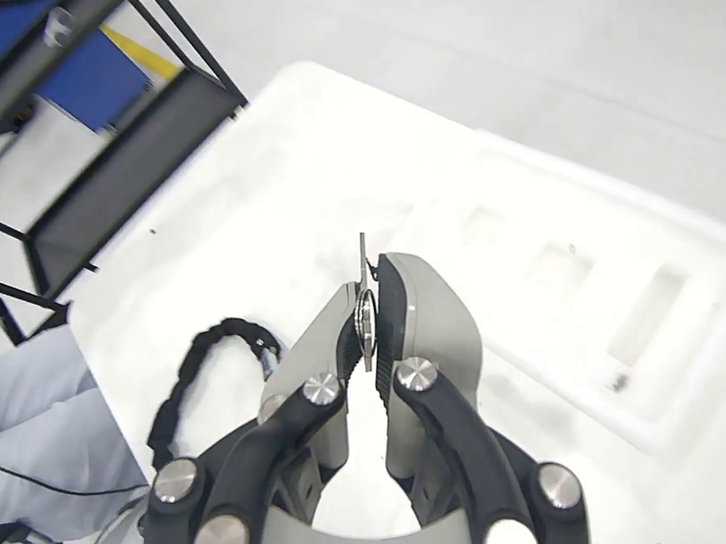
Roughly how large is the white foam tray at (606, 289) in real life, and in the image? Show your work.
Physical span: about 29.9 cm
Opposite edges: (437, 200), (720, 355)
Span in the image = sqrt((720 - 437)^2 + (355 - 200)^2) = 323 px
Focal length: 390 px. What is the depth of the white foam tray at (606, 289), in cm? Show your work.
Distance from the camera = focal length * physical span / span in the image = 390 * 29.9 / 323 = 36.1 cm
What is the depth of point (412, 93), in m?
1.331
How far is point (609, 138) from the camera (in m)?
1.050
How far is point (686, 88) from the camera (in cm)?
103.5
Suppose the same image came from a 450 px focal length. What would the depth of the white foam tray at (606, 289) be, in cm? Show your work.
Distance from the camera = focal length * physical span / span in the image = 450 * 29.9 / 323 = 41.7 cm
